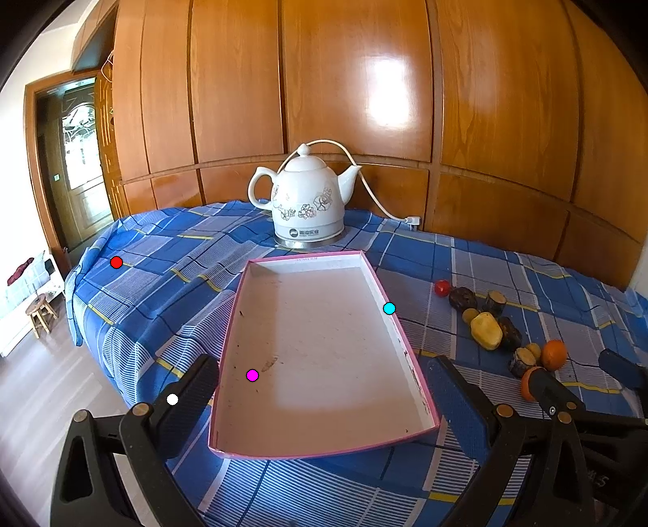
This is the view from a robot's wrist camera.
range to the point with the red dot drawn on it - 49.9cm
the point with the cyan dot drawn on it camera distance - 28.0cm
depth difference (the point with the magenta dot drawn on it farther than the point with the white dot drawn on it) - 17.0cm
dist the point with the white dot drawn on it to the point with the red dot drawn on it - 67.0cm
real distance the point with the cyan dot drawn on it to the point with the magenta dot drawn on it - 16.9cm
